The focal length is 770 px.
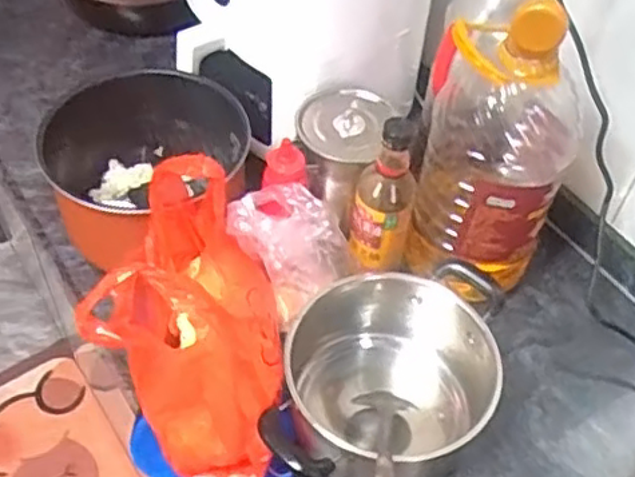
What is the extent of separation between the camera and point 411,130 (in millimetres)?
774

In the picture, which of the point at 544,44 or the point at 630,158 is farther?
the point at 630,158

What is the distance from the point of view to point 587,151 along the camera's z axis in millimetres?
799

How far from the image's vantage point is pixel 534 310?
944mm

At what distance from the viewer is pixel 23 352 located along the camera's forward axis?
1.879m

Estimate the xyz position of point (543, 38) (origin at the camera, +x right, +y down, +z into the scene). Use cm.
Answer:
(20.5, -18.2, 70.3)

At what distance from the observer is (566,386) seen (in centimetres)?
90.0

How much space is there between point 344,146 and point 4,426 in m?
1.210

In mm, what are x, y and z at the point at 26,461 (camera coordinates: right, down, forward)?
(-624, 478, 1661)

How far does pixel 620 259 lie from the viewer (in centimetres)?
96.3

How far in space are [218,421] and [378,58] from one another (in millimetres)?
557

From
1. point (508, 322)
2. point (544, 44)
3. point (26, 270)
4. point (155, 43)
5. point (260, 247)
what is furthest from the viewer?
point (26, 270)

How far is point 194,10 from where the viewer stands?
113.2 centimetres

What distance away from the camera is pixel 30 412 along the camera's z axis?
177.3cm

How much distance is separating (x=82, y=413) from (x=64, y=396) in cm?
6.5

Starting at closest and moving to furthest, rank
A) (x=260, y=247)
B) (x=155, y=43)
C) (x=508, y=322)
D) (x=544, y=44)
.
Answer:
(x=544, y=44)
(x=260, y=247)
(x=508, y=322)
(x=155, y=43)

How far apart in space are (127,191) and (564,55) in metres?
0.607

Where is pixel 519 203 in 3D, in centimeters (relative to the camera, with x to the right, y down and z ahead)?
(21.0, -3.6, 80.4)

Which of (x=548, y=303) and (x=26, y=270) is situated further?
(x=26, y=270)

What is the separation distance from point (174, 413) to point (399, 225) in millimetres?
319

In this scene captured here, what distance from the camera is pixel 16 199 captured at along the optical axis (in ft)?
3.377

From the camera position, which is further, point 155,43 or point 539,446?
point 155,43

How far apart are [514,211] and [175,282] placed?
381 millimetres
